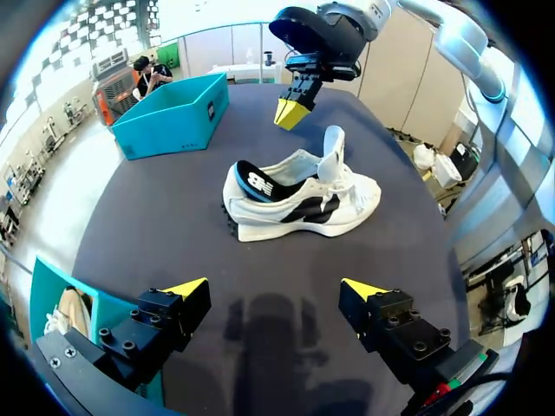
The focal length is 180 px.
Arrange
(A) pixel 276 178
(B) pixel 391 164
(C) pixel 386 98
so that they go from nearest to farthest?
1. (A) pixel 276 178
2. (B) pixel 391 164
3. (C) pixel 386 98

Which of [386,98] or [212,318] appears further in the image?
[386,98]

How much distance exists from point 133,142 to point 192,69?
7.483 feet

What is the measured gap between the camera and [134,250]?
0.277 meters

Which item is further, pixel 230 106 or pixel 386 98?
pixel 386 98

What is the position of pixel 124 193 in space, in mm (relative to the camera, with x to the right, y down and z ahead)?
(-401, -49, 361)

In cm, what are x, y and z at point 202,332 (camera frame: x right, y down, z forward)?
(-10.8, 17.7, 21.3)

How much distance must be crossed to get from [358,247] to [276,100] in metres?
0.664

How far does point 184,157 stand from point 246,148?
0.173 meters

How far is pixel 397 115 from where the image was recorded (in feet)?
5.985

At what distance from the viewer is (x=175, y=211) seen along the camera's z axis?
0.335 meters

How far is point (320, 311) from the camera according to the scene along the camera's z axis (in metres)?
0.239

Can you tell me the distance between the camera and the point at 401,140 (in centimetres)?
202.6

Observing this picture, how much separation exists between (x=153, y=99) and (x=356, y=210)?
793 millimetres

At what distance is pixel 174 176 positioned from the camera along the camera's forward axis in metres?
0.393

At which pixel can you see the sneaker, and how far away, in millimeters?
(298,198), 236 millimeters

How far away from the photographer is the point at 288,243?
304 millimetres

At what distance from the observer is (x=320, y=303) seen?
0.246 meters
